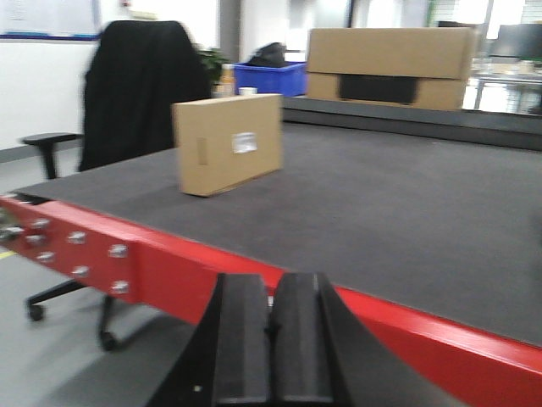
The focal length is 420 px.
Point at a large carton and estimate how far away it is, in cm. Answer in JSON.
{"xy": [229, 137], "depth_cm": 70.3}
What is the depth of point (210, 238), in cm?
53.3
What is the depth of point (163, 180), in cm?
77.1
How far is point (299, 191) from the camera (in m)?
0.733
